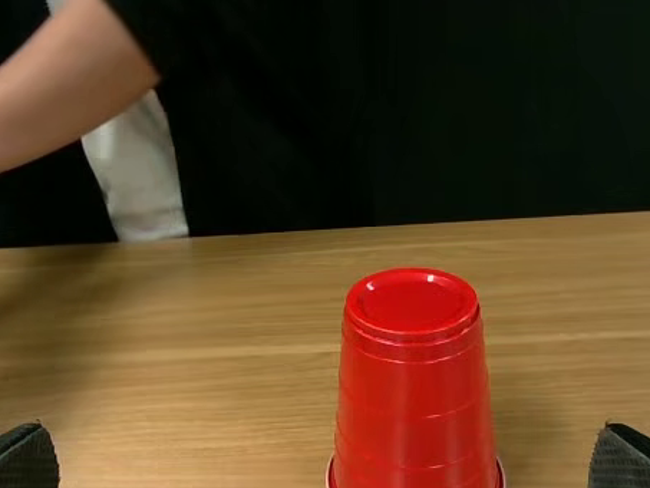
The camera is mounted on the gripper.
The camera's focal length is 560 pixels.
Which is nearest the camera out of point (564, 71) and point (627, 444)?
1) point (627, 444)
2) point (564, 71)
Answer:
1
Checking: how far is point (627, 444) from point (178, 373)?
1) 371 millimetres
2) 262 millimetres
Answer:
1
How far away from the viewer does point (352, 385) sit?
1) 126 millimetres
2) 261 millimetres
3) 61 millimetres
Answer:
2
Pick the nearer of point (261, 270) and point (566, 89).
1) point (566, 89)
2) point (261, 270)
Answer:
2
What's the distance from my viewpoint to point (431, 305)?
1) 257 millimetres
2) 183 millimetres
Answer:
1
Give me the direct distance from point (566, 89) to point (352, 385).
1) 666 millimetres
2) 383 millimetres
Answer:
1
Let me check the distance from point (261, 270) to point (431, 305).
1) 695 millimetres
2) 324 millimetres
3) 1492 millimetres
Answer:
2
Range to point (178, 373)?
1) 413 millimetres
2) 764 millimetres
3) 1414 millimetres
Answer:
1
